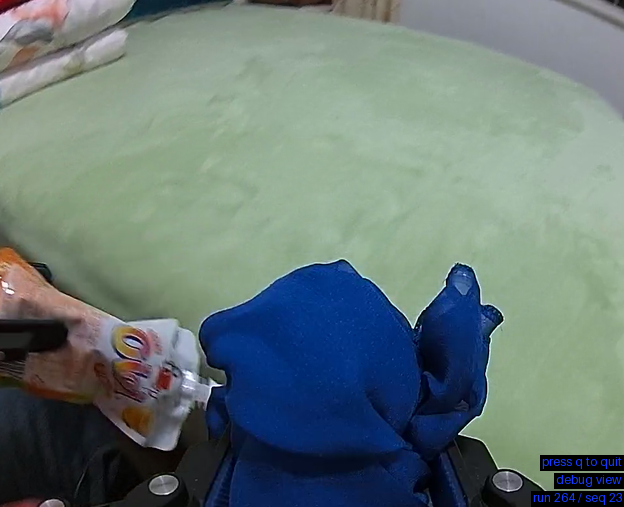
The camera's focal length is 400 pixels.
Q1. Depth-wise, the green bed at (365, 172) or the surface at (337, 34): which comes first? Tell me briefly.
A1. Going with the green bed at (365, 172).

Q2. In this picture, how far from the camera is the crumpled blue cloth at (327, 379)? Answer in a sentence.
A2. Its depth is about 8.1 cm.

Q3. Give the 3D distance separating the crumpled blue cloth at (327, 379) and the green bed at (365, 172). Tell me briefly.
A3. Around 38.3 cm, point to point.

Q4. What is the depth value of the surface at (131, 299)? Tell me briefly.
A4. About 30.5 cm.

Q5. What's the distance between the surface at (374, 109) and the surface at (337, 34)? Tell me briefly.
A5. About 79.9 cm.

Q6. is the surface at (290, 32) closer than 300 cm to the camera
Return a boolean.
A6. true

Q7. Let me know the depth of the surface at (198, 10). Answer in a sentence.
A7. The depth is 169.8 cm.

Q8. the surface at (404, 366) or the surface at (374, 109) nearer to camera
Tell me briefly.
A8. The surface at (404, 366), I think.

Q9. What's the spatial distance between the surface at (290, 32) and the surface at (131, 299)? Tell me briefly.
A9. Close to 120.9 cm.

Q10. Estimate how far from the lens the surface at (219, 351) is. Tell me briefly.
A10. Roughly 9.1 cm from the viewpoint.

